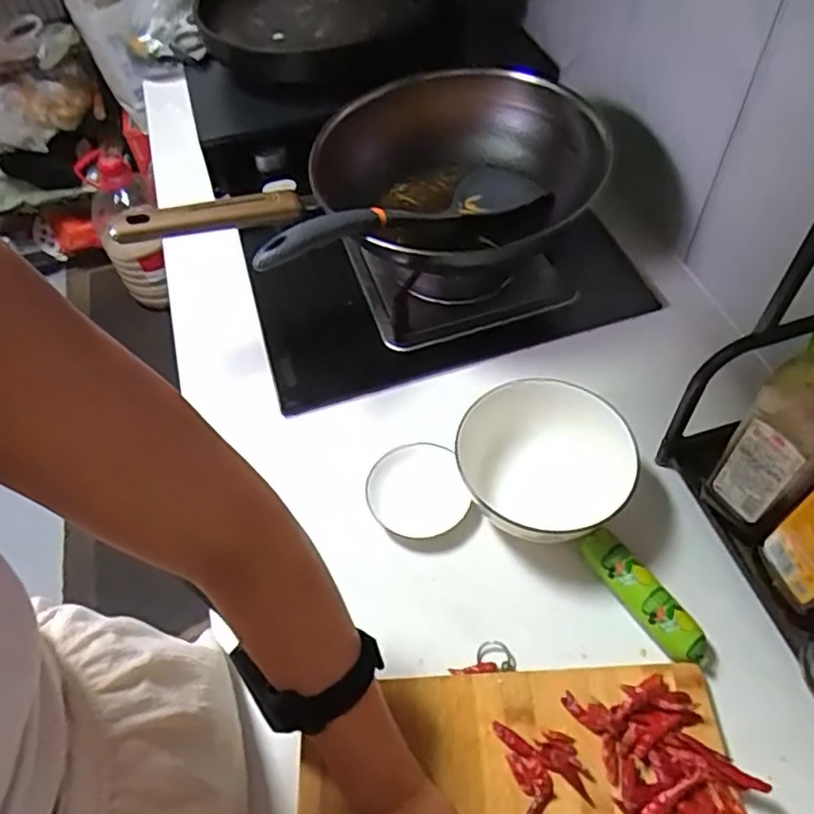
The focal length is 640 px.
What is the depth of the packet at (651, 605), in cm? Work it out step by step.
Edges: (587, 534), (704, 663)
Actual span ≈ 14.3 cm
Span in pixels = sqrt((704 - 587)^2 + (663 - 534)^2) = 174 px
Depth = focal length * actual span / span in pixels = 640 * 14.3 / 174 = 52.6 cm
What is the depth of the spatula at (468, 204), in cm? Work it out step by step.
Edges: (252, 261), (551, 193)
Actual span ≈ 31.3 cm
Span in pixels = sqrt((551 - 252)^2 + (261 - 193)^2) = 307 px
Depth = focal length * actual span / span in pixels = 640 * 31.3 / 307 = 65.3 cm
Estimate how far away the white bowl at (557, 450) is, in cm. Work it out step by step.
Edges: (455, 460), (639, 460)
Actual span ≈ 16.6 cm
Span in pixels = 639 - 455 = 184 px
Depth = focal length * actual span / span in pixels = 640 * 16.6 / 184 = 57.7 cm
